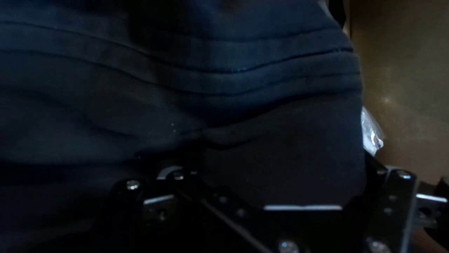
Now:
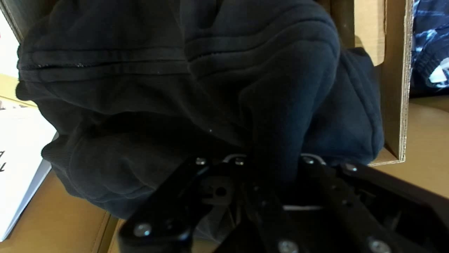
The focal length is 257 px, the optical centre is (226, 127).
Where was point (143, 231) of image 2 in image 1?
on the gripper
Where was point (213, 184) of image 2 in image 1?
moved
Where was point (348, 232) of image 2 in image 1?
on the gripper
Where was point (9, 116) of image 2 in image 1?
out of view
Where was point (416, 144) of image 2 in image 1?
out of view
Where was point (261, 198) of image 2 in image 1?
on the gripper
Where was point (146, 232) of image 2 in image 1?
on the gripper
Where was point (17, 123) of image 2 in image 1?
out of view
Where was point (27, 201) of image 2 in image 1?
out of view
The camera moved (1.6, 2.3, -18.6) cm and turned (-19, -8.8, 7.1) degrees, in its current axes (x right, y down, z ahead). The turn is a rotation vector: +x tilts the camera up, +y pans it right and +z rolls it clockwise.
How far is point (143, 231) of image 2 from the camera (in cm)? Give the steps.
Match in image 1: it moves with the camera, so can't triangulate
Depth by eye ≈ 8.4 cm
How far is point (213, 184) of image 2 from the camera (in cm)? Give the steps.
Match in image 1: it moved, so can't triangulate
Depth by eye ≈ 12.1 cm
